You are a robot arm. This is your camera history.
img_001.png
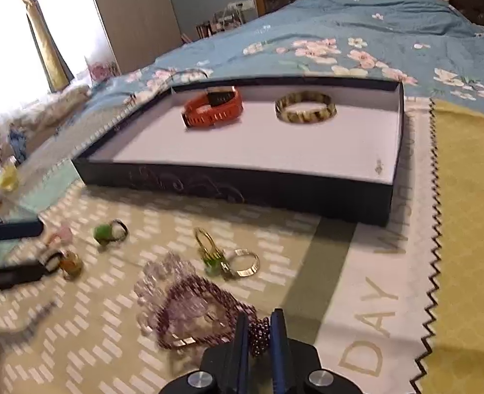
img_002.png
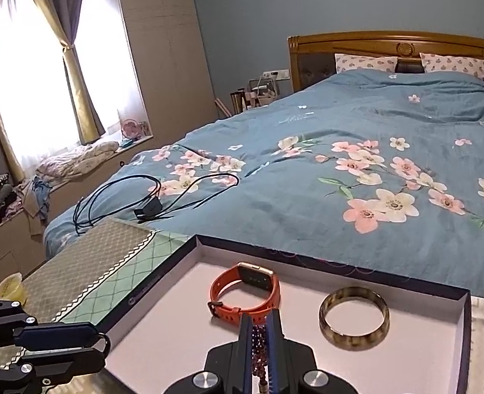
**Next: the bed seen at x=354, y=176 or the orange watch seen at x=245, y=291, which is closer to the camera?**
the orange watch

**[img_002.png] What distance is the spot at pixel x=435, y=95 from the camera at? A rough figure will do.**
1333 mm

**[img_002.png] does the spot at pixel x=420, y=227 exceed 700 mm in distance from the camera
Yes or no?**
no

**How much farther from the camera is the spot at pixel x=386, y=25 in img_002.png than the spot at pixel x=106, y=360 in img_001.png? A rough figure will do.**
1609 mm

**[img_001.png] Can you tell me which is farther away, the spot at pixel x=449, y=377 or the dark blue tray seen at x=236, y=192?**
the dark blue tray seen at x=236, y=192

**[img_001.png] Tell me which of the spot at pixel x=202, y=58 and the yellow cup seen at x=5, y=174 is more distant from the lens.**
the spot at pixel x=202, y=58

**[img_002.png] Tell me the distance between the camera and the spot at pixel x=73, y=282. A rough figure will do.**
369 mm

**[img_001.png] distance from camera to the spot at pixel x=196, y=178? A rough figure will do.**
215 mm

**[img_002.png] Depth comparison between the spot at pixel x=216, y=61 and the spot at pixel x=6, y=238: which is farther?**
the spot at pixel x=216, y=61

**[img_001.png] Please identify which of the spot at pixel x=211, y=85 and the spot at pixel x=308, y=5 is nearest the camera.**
the spot at pixel x=211, y=85

